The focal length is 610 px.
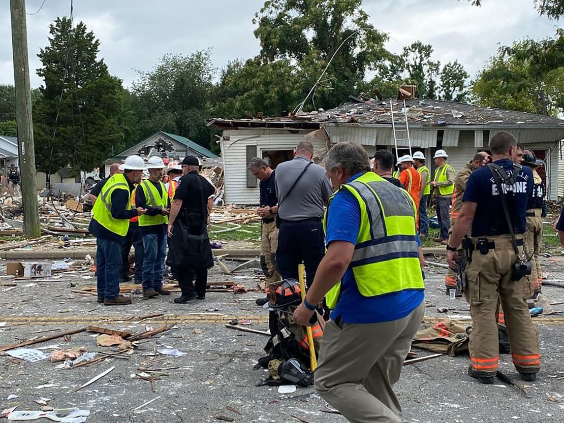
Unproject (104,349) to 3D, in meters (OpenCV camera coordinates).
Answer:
(-1.71, 1.33, 5.90)

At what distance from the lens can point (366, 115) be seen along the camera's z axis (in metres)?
23.3

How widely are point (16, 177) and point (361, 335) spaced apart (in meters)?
37.8

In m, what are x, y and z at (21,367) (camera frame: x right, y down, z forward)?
(-2.31, 1.39, 5.42)

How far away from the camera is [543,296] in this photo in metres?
7.98

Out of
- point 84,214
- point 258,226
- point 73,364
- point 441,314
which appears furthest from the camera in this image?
point 84,214

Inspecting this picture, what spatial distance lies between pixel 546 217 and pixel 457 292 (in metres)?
13.0

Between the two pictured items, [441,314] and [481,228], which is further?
[441,314]

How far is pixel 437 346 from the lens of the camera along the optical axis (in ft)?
18.9

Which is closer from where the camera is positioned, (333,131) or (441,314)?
(441,314)

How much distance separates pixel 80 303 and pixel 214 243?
5.33 m

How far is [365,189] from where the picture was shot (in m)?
3.26

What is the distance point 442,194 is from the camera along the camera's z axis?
12.9m

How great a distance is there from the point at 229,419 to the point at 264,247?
385 cm

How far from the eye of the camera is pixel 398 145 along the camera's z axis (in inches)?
854

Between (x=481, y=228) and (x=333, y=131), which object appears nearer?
(x=481, y=228)

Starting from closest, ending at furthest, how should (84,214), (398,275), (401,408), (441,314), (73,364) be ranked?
1. (398,275)
2. (401,408)
3. (73,364)
4. (441,314)
5. (84,214)

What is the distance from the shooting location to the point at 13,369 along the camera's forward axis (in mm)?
5375

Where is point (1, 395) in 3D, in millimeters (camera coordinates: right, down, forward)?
(-2177, 1429, 4738)

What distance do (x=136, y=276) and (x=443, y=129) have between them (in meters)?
15.0

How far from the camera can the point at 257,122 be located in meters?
22.5

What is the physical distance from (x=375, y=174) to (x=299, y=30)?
41194mm

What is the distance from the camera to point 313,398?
4586mm
